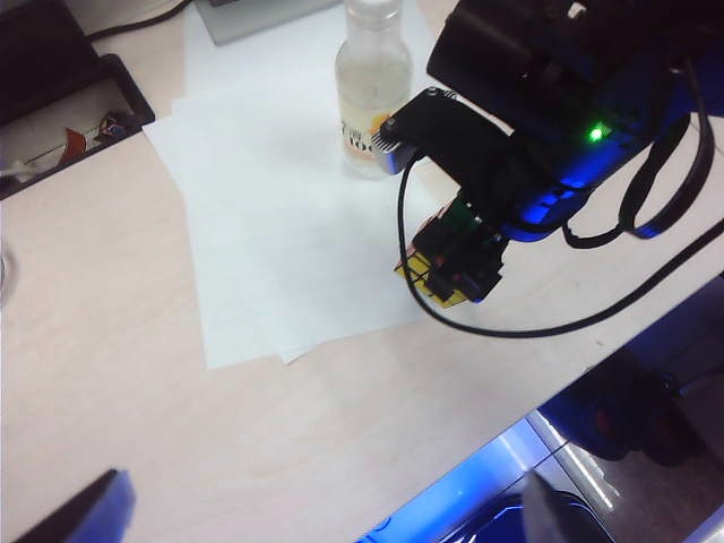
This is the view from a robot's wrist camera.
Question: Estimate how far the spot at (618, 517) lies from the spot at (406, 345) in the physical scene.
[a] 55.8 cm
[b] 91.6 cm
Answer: b

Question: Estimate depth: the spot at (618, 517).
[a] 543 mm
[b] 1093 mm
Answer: b

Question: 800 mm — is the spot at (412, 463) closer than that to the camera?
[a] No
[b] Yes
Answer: b

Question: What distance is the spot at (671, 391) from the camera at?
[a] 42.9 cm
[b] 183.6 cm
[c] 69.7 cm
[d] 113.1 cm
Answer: d

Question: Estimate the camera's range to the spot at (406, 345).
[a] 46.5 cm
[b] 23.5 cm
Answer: a

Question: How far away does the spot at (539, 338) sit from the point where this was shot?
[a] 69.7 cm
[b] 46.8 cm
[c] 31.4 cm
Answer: b

